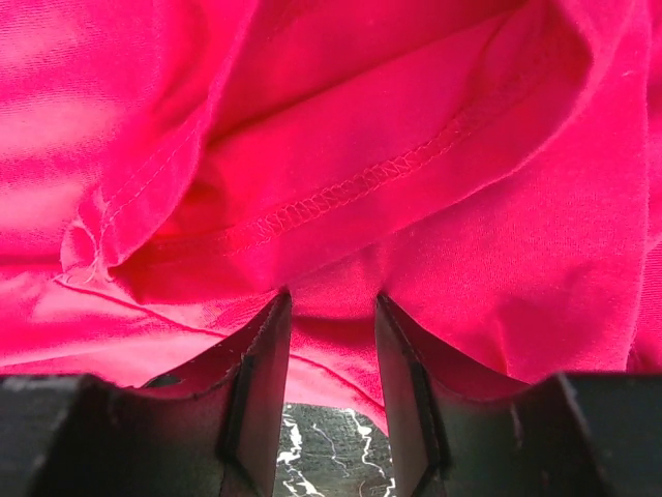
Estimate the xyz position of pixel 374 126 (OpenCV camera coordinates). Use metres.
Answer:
(0.011, -0.034, 0.108)

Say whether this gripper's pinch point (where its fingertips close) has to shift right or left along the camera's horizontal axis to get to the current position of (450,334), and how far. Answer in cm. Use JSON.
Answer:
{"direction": "right", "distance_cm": 4.3}

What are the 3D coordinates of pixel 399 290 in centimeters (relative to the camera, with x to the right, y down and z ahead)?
(2.2, 1.3, 13.9)

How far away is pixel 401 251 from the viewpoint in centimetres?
13.1

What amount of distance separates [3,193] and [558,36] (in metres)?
0.17

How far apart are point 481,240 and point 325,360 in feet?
0.24

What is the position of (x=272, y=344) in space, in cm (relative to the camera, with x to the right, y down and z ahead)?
(-1.7, 2.5, 11.2)

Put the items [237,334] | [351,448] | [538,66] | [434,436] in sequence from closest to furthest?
[434,436] < [538,66] < [237,334] < [351,448]

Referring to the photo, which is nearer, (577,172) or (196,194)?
(577,172)

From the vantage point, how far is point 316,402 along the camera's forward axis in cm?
18.5

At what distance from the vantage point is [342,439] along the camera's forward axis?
0.736ft

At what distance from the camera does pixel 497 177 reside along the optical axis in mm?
103

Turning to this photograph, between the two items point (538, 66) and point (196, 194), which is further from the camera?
point (196, 194)

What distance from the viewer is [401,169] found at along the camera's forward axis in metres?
0.11

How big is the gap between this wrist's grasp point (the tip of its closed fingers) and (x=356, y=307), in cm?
1.0

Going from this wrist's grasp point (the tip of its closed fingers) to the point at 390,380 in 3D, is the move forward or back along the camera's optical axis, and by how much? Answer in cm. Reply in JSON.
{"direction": "back", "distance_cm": 3.7}

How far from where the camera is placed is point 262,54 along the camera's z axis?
0.10m

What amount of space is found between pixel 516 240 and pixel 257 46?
0.09m

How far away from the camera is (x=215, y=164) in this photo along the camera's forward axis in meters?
0.12

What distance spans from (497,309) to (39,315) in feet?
0.58

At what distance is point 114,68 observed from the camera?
10.3 cm

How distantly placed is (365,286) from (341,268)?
11 millimetres

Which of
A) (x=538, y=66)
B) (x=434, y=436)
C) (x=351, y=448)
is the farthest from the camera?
(x=351, y=448)

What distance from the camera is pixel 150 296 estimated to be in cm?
14.3

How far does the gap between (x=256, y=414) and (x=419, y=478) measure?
3.7 cm

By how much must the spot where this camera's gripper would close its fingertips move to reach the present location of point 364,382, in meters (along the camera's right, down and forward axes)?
(0.014, 0.032, 0.012)
